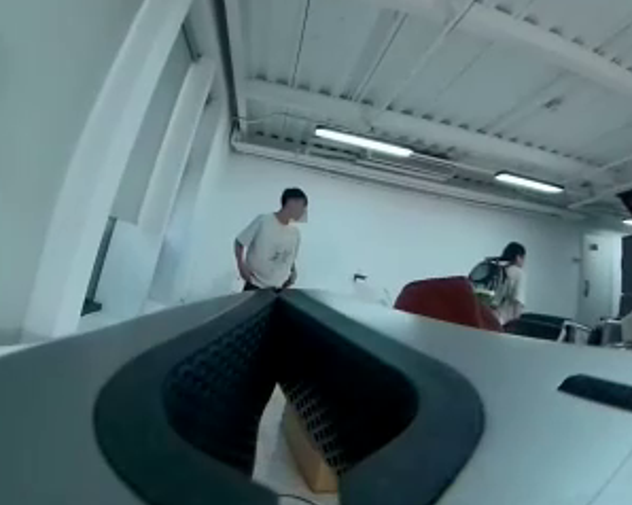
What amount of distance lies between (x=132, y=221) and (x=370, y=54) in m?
2.46

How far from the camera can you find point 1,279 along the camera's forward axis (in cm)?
90.8

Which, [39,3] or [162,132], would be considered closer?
[39,3]

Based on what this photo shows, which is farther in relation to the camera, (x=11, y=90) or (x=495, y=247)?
(x=495, y=247)

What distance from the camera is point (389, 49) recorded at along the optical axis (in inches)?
92.09

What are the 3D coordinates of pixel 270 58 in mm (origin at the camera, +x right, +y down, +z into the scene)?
(-425, -1885, 2704)

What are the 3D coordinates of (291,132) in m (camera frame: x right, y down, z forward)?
(-0.300, -1.534, 3.926)

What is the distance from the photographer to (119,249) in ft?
7.23

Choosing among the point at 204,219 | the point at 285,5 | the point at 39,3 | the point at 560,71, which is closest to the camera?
the point at 39,3

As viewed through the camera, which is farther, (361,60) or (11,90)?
(361,60)

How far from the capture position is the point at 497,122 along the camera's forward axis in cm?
321.4

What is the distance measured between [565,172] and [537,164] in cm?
57.2

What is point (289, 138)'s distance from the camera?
4.11 m

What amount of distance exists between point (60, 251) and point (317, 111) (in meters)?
2.92

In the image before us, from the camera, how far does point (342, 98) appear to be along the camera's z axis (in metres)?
3.34

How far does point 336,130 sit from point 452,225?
2320 millimetres

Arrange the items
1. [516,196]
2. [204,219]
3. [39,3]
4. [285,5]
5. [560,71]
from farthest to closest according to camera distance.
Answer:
[516,196]
[204,219]
[560,71]
[285,5]
[39,3]

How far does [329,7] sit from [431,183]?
9.624 feet

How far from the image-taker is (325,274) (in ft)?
14.69

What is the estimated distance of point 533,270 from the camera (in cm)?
479.6

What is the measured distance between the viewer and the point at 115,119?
47.78 inches

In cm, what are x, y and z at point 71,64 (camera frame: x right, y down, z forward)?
(-97.7, -67.6, 88.1)

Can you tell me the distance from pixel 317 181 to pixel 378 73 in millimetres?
1940
